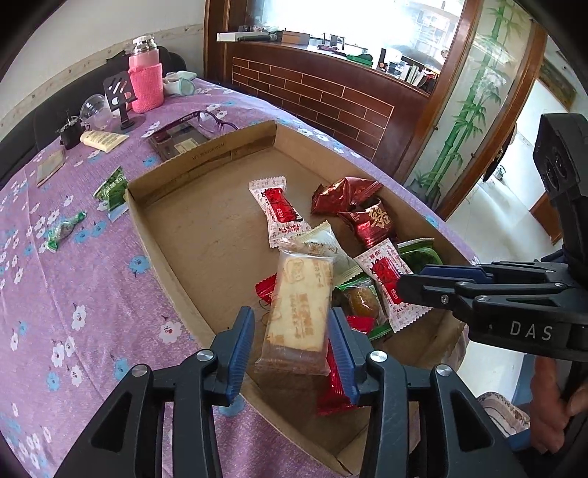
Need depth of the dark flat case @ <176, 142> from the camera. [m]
It's roughly 0.27 meters from the lens.

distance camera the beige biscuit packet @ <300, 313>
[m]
That's 0.14 meters.

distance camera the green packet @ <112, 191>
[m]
I'd estimate 0.19 meters.

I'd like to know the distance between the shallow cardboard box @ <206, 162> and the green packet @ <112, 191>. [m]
That's roughly 0.12 meters.

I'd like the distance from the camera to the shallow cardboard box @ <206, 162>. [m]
I'd estimate 0.23 meters.

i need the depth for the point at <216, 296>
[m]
0.17 meters, roughly.

